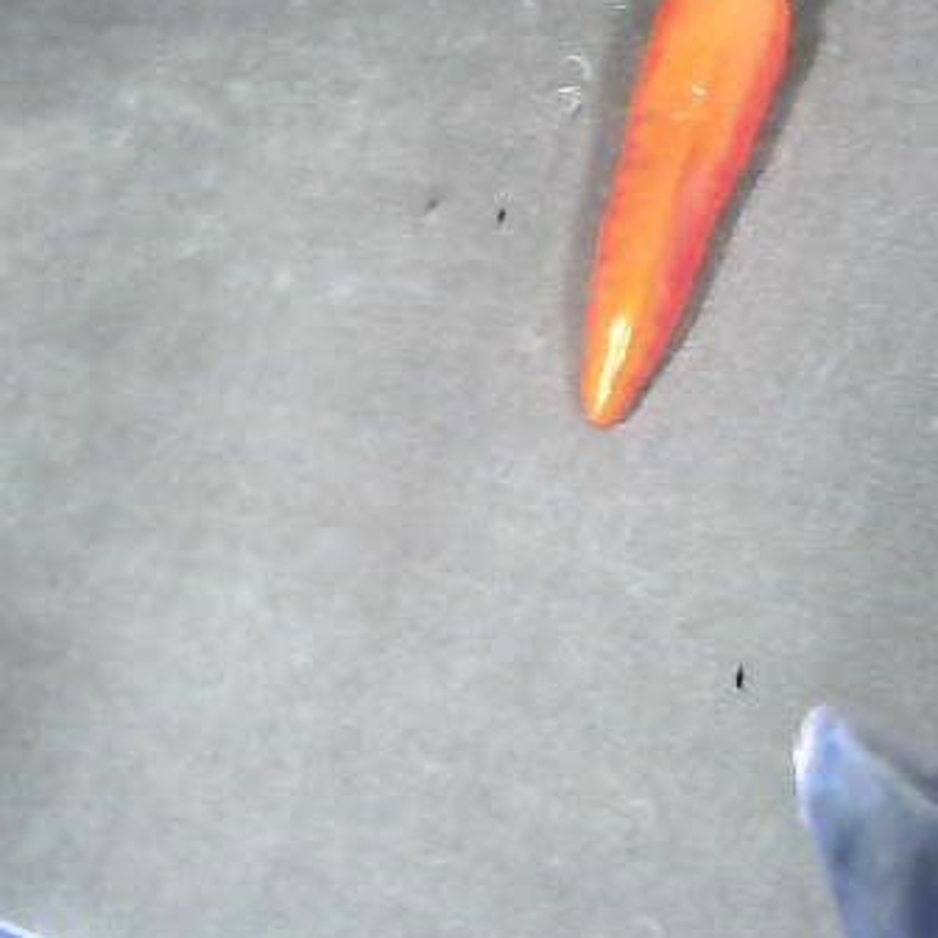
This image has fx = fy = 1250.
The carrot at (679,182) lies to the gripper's right.
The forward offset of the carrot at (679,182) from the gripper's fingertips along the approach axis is 25.4 cm.
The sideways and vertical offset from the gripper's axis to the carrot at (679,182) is 8.7 cm right and 2.7 cm up.
